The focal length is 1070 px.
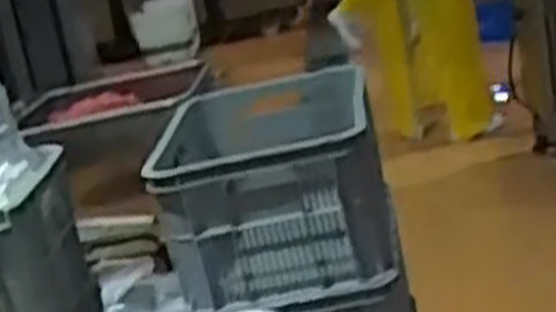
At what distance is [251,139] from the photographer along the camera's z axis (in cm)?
231.9

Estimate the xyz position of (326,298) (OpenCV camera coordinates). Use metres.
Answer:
(0.077, 0.226, 1.677)

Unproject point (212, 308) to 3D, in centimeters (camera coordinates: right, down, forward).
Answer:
(-10.8, 25.3, 176.0)

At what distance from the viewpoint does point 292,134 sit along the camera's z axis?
225.8cm

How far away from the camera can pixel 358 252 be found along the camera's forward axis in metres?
1.673

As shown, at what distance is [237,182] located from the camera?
1652 millimetres

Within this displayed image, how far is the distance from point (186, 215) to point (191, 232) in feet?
0.100

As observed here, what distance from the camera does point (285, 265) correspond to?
5.608 ft

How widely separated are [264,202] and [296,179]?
7.3cm

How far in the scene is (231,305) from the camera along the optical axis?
1.701 metres

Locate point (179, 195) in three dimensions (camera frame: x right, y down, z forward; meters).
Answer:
(-0.151, 0.061, 1.637)

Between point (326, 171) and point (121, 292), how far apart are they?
124.4 centimetres

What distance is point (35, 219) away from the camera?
5.699ft

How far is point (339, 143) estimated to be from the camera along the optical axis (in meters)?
1.601

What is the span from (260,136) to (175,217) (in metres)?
0.598

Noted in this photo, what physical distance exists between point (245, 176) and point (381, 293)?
0.288 metres

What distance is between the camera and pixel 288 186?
164.1 cm

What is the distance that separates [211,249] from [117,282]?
1.030 metres
